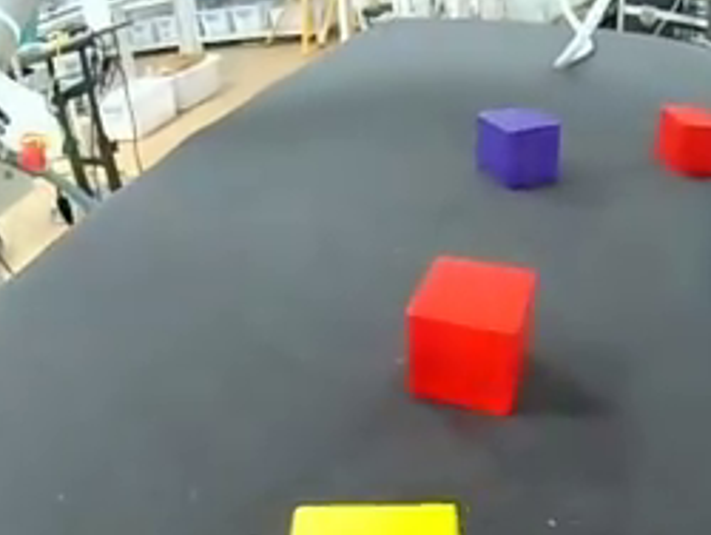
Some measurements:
Width-wise, the red cube @ column 470, row 305 comes in at 0.031 metres.
Of the red cube @ column 470, row 305 and the purple cube @ column 519, row 140, the one farther from the camera is the purple cube.
